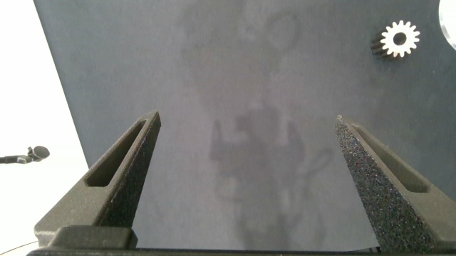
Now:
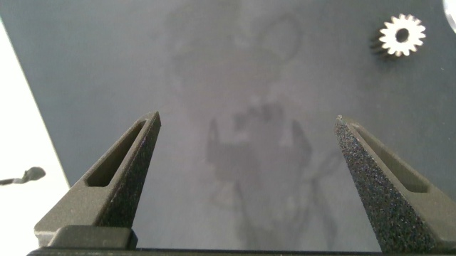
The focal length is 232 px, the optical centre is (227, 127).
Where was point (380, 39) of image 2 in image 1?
[380, 41]
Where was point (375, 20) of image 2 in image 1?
[378, 24]
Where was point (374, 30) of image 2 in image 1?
[376, 33]
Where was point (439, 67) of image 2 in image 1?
[431, 70]
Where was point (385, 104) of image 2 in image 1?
[381, 99]
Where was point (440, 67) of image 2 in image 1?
[431, 70]
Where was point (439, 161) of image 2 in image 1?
[425, 154]
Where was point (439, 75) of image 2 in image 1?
[430, 77]
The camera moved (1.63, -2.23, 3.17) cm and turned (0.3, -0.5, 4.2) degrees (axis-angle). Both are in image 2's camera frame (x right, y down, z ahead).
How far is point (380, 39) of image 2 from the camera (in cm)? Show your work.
In image 1: (380, 41)
Lens distortion: small
Corrected for the turn = (380, 41) rotated by (-0.3, 0.5, -4.2) degrees = (376, 31)
Parallax in y = 31 − 39 = -8 px, too small to triangulate
Estimated depth ≈ 24.7 cm
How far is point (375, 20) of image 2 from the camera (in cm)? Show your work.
In image 1: (378, 24)
Lens distortion: small
Corrected for the turn = (378, 24) rotated by (-0.3, 0.5, -4.2) degrees = (373, 14)
Parallax in y = 14 − 20 = -6 px, too small to triangulate
Estimated depth ≈ 26.4 cm
